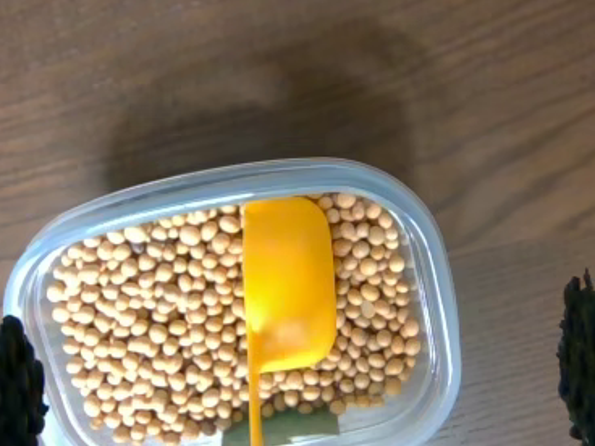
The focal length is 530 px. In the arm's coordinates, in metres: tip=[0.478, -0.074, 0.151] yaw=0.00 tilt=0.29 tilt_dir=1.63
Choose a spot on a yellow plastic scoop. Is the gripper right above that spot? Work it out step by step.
Yellow plastic scoop: pixel (286, 249)
Going straight down, the gripper lands at: (285, 228)
Gap right in the image ≈ 0.000 m
Gap up in the image ≈ -0.007 m
Image right, in the arm's axes = (cos(yaw), sin(yaw)) = (cos(0.00), sin(0.00)) = (1.000, 0.000)
Image up, in the arm's axes = (-sin(yaw), cos(yaw)) = (0.000, 1.000)
Move = gap right × image right + gap up × image up = 0.000 × (1.000, 0.000) + (-0.007) × (0.000, 1.000) = (0.000, -0.007) m
Target = tip + move = (0.478, -0.074) + (0.000, -0.007) = (0.478, -0.081) m
Length of the move = √(0.000² + (-0.007)²) = 0.007 m
Lined up (within 0.02 m)? 0.007 < 0.02, so yes
